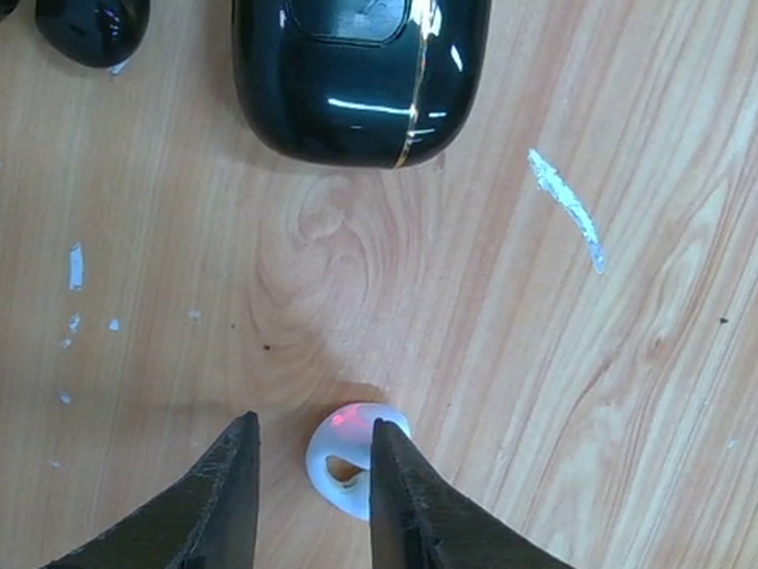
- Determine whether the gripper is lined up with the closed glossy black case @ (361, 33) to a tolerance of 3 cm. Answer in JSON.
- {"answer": false}
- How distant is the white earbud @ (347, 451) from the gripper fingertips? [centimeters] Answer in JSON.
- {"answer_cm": 1.3}
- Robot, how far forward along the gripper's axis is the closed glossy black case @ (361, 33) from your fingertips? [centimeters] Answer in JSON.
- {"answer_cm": 3.6}
